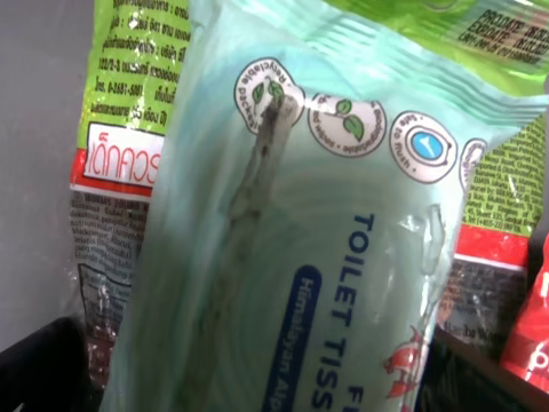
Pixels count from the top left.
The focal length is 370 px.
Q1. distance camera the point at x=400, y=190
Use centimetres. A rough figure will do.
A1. ~7 centimetres.

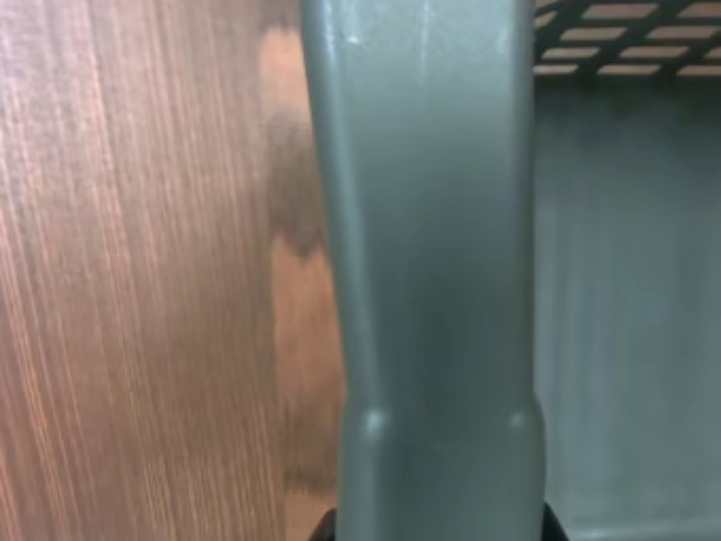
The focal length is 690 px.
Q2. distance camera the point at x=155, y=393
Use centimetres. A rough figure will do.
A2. ~34 centimetres.

